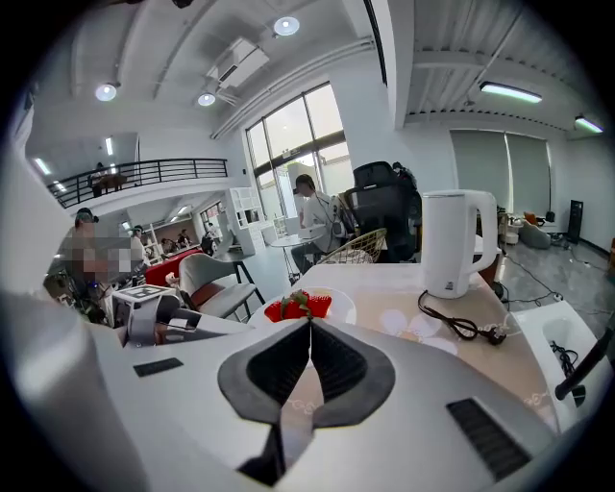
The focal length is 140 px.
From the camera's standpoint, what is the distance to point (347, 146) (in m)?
3.143

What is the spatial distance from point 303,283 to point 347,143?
12.635ft

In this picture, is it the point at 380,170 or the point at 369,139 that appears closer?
the point at 380,170

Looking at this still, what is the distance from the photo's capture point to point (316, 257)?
1.827 metres

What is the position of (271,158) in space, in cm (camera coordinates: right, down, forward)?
(-134.0, -304.4, 445.6)

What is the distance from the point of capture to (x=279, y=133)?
4.076m

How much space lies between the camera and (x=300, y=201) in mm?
3055

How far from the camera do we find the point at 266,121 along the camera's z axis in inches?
161.69

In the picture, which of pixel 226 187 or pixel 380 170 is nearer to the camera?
pixel 380 170

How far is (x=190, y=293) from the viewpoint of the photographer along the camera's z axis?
83.4cm

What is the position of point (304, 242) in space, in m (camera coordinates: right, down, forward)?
(-0.050, -0.030, 1.168)

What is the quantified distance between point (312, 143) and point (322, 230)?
3786 mm

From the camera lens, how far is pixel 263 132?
13.828ft

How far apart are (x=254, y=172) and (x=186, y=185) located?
236.2 cm

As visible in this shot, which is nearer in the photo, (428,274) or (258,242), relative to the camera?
(428,274)

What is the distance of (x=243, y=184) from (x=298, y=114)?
9.937 feet

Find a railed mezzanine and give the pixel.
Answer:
(144,173)

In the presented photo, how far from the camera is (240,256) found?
404.0 centimetres
